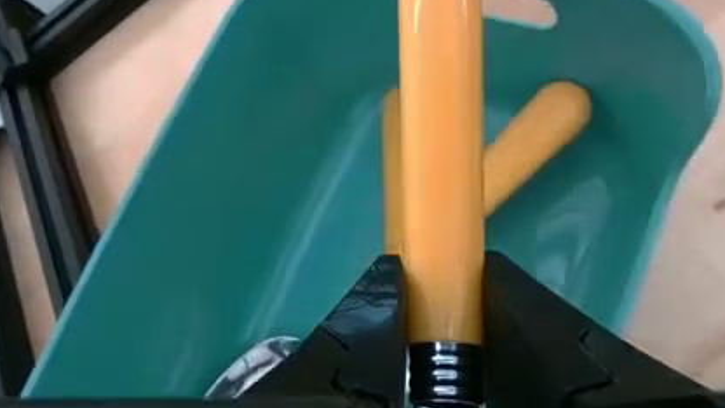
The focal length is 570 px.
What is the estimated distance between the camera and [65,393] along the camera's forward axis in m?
0.18

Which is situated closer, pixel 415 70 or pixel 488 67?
pixel 415 70

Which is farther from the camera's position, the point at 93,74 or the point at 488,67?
the point at 93,74

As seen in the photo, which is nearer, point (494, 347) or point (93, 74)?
point (494, 347)

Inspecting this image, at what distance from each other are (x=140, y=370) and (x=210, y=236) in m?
0.05

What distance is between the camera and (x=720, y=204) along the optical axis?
0.607 ft

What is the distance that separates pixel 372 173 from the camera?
230mm

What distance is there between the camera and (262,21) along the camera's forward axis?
0.19 metres

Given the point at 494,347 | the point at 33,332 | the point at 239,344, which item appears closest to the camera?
the point at 494,347

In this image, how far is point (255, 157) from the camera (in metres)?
0.21

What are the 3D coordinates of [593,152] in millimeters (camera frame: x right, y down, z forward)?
(82, -18, 198)

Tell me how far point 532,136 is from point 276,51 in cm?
9.2

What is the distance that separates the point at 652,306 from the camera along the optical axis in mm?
185

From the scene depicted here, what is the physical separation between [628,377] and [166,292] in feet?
0.55

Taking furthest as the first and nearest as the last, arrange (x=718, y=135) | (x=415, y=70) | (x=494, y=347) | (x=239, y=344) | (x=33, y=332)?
(x=33, y=332)
(x=239, y=344)
(x=718, y=135)
(x=415, y=70)
(x=494, y=347)

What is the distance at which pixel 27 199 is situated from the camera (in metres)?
0.28

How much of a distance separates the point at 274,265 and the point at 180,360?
0.162 feet

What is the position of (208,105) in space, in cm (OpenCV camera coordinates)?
(-5.1, -3.2, 18.5)

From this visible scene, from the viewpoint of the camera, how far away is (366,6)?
0.19 m

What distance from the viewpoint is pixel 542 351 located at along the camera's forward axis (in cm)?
6.7

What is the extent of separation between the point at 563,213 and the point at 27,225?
269mm

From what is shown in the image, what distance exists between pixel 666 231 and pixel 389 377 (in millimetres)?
161

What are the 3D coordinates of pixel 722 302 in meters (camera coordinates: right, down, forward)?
(0.115, 0.031, 0.178)
